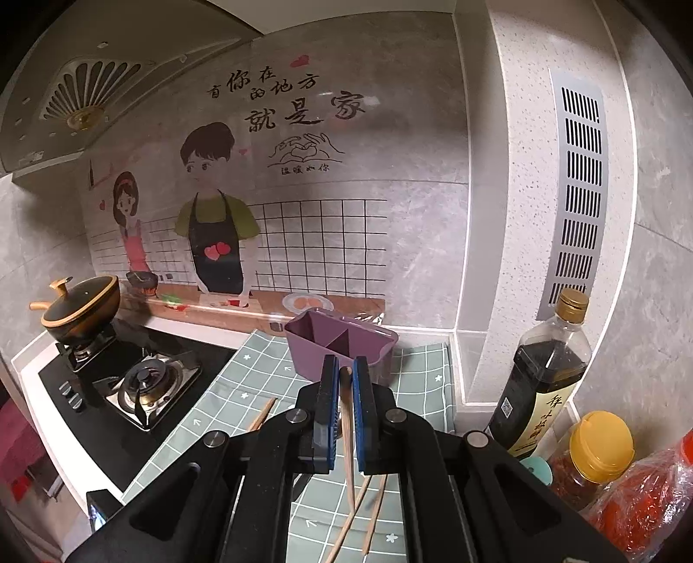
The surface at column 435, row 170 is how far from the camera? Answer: around 39.4 centimeters
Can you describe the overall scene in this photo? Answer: A black gripper reaches over a kitchen counter covered partly by a green cloth with a white grid pattern, where a purple divided container and some wooden sticks sit. To the left is a black gas stove with a pot on it, and to the right are a bottle of dark liquid and some jars. The grey wall behind is decorated with cartoon figures and Chinese writing.
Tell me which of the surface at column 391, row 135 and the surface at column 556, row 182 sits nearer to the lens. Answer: the surface at column 556, row 182
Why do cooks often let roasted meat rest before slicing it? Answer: Resting helps the meat keep more of its juices when it is cut.
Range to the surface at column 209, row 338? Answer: around 61.7 centimeters
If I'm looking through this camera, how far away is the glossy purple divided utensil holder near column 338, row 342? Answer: around 45.3 centimeters
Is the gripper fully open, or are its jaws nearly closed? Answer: Nearly closed.
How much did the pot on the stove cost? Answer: Can't tell from the photo.
